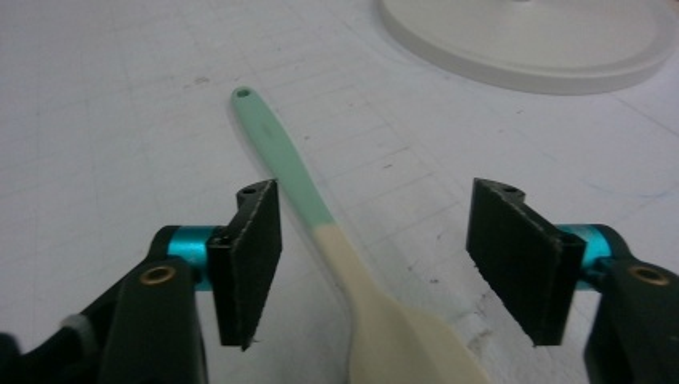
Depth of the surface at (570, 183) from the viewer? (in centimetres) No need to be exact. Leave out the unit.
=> 16
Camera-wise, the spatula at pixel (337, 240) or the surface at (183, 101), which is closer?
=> spatula at pixel (337, 240)
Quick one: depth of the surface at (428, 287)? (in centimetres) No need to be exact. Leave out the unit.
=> 13
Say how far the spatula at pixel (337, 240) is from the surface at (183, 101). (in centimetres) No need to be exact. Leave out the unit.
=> 13
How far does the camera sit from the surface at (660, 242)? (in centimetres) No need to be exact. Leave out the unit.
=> 14
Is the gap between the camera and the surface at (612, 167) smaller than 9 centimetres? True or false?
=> false
